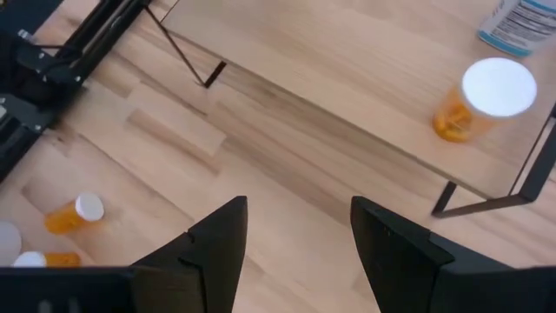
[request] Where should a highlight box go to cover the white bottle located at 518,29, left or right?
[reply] right
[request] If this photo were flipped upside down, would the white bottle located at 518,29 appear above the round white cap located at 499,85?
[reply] no
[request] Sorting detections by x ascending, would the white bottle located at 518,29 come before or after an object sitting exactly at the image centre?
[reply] after
